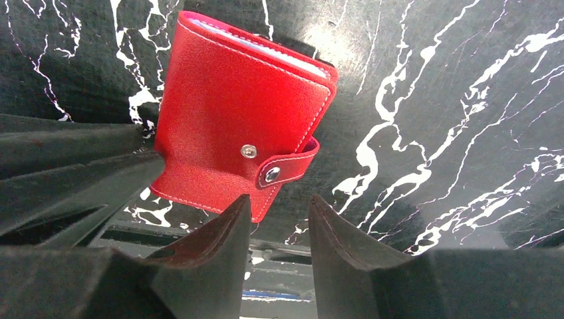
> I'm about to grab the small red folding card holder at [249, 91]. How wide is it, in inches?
About 3 in across.
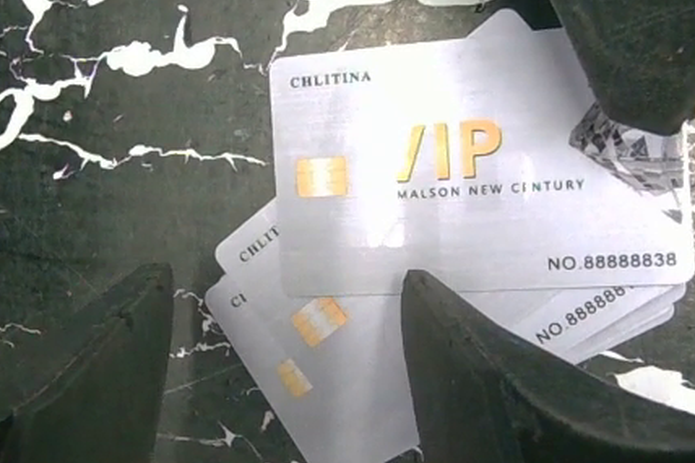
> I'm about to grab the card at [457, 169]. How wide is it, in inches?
About 2 in across.
